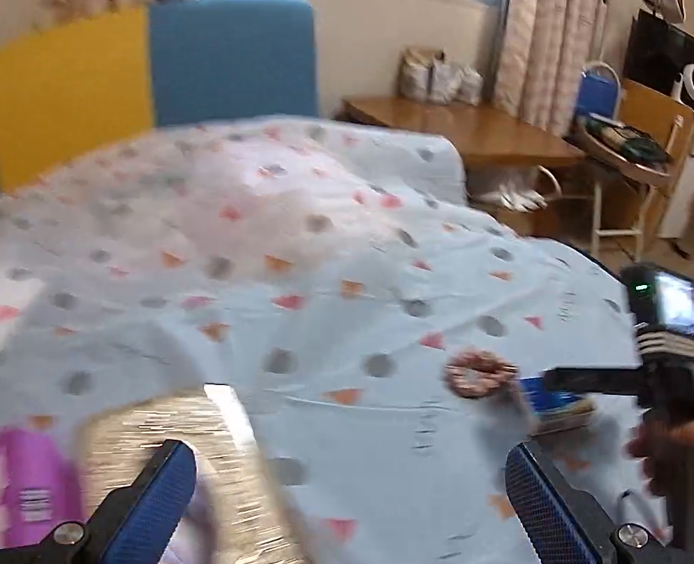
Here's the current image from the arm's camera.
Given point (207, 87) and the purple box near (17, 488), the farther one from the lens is point (207, 87).
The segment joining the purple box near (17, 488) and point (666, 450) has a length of 15.7 inches.
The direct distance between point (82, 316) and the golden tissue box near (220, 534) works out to 15.3 inches.
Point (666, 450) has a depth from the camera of 8.7 inches.
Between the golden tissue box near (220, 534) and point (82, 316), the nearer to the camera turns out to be the golden tissue box near (220, 534).
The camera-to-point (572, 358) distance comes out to 17.7 inches.
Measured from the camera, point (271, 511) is 7.8 inches away.
